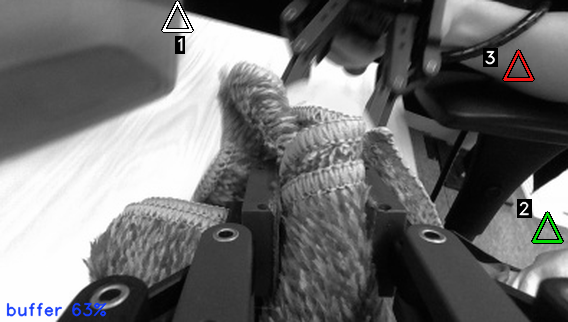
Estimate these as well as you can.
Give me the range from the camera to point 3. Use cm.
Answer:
Around 31.9 centimeters
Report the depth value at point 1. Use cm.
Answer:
Around 27.7 centimeters
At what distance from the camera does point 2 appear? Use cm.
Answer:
Around 125.1 centimeters
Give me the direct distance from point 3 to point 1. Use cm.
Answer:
Around 33.8 centimeters
